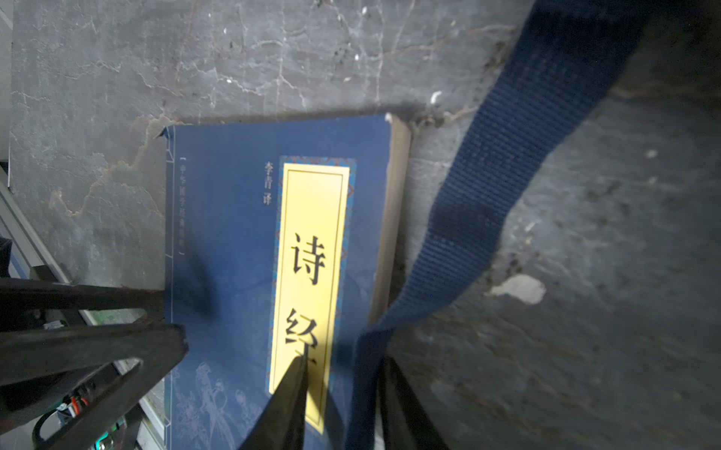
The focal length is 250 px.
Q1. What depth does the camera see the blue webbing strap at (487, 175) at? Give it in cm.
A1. 7.5 centimetres.

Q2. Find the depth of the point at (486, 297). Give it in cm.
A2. 7.9 centimetres.

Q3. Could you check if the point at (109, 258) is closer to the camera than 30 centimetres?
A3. Yes.

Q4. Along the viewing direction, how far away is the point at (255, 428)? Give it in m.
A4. 0.062 metres.

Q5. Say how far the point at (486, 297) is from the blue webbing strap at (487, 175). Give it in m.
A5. 0.036 metres.

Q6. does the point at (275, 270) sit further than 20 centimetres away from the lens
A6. No.

